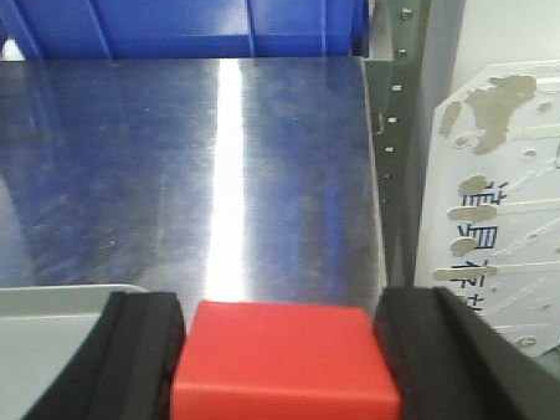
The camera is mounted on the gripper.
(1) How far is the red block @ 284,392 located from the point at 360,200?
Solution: about 345 millimetres
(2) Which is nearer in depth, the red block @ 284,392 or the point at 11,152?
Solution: the red block @ 284,392
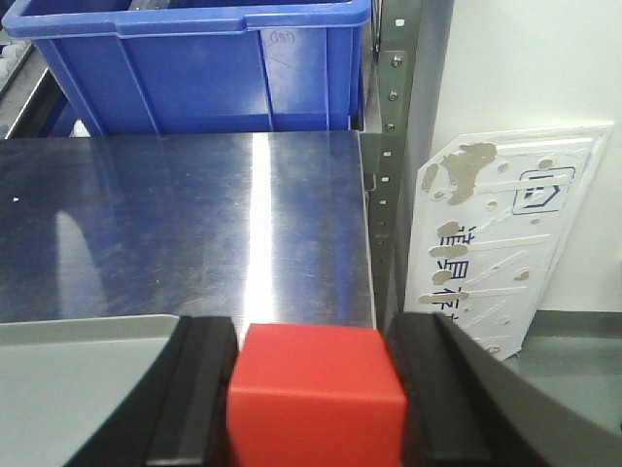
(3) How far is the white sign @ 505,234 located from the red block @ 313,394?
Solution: about 937 millimetres
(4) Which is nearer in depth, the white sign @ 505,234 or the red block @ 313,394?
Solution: the red block
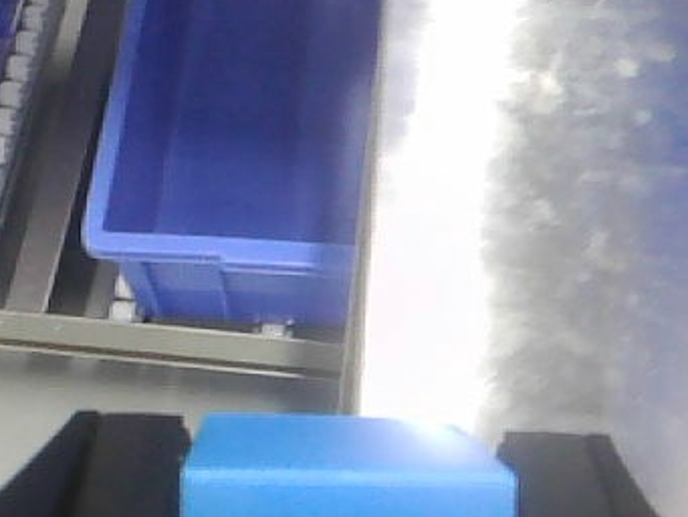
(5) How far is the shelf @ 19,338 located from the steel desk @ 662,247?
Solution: about 726 millimetres
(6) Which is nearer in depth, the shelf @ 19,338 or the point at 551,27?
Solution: the point at 551,27
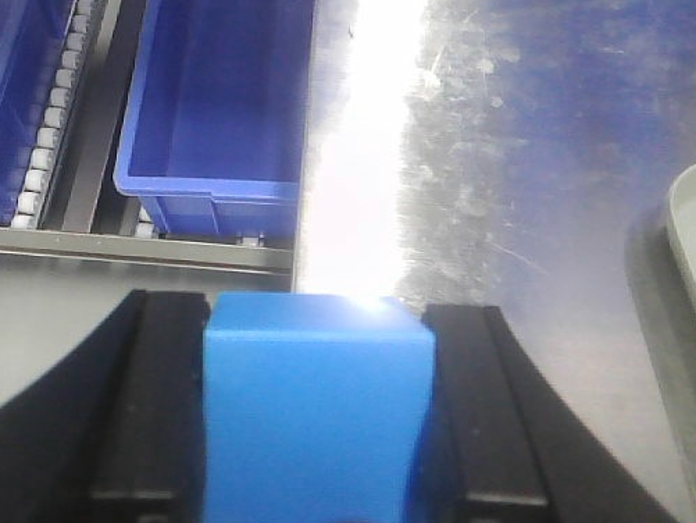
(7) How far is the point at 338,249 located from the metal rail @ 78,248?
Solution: about 697 millimetres
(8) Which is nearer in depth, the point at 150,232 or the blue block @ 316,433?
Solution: the blue block @ 316,433
